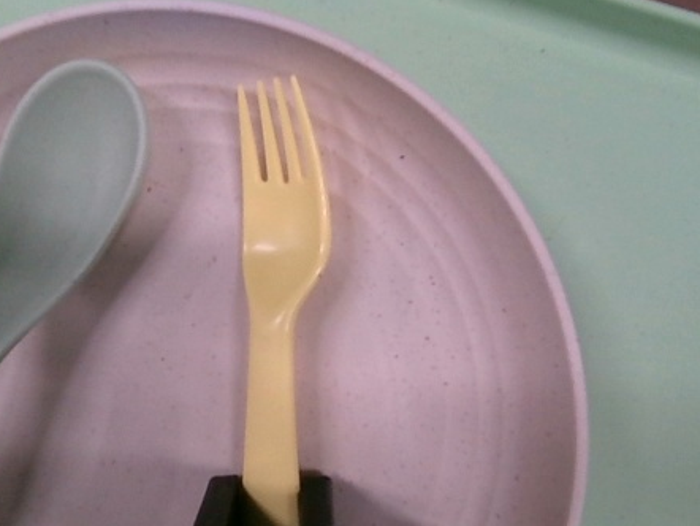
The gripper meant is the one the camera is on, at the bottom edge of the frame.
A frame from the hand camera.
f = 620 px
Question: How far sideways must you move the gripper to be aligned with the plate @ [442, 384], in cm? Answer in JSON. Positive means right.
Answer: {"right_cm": 4.5}

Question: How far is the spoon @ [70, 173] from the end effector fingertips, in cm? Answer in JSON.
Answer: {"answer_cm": 10.2}

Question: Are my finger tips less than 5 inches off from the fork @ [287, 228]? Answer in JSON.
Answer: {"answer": true}

